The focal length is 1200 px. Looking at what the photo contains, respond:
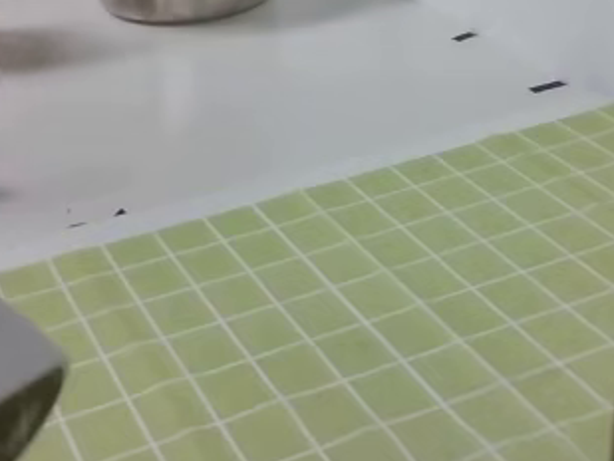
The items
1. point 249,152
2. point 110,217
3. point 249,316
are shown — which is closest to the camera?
point 249,316

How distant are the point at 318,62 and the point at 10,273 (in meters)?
0.435

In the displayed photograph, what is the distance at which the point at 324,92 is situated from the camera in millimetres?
1101

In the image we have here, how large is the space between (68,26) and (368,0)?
324 mm

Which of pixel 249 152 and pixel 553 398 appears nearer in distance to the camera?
pixel 553 398

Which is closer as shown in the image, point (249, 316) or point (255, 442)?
point (255, 442)

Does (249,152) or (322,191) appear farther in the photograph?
(249,152)

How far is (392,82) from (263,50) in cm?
15.7

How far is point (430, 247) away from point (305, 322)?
0.124m

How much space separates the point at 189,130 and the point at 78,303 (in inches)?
11.17

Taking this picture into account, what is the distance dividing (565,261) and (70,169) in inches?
16.17

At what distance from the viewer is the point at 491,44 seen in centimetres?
117.9

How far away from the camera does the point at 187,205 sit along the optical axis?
3.000 feet

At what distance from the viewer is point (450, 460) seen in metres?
0.640

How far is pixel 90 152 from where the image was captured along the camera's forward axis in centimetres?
101.3

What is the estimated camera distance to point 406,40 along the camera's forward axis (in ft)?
3.946

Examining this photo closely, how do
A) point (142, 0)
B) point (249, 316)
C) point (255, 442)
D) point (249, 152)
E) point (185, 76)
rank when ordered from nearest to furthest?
point (255, 442)
point (249, 316)
point (249, 152)
point (185, 76)
point (142, 0)

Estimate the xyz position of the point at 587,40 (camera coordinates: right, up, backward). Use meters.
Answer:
(0.242, 0.164, -1.046)

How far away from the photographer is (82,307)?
0.790m

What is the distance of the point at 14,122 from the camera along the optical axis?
42.33 inches

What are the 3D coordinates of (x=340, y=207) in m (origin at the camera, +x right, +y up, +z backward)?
(0.025, 0.017, -0.894)

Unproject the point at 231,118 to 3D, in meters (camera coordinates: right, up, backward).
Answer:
(-0.066, 0.099, -1.057)

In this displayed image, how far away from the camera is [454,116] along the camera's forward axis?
103.7cm
